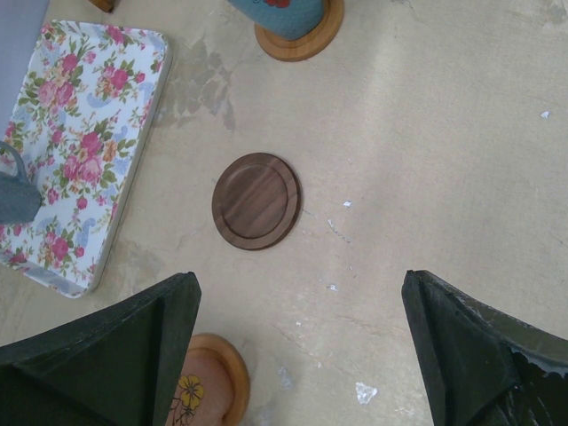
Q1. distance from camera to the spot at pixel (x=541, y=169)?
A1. The depth is 0.262m.

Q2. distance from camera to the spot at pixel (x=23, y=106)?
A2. The depth is 0.508m.

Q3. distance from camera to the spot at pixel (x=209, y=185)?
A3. The depth is 0.384m.

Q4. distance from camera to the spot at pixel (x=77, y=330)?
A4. The depth is 0.092m.

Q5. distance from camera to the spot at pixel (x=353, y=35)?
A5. The depth is 0.343m.

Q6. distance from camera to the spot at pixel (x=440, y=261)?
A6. The depth is 0.283m.

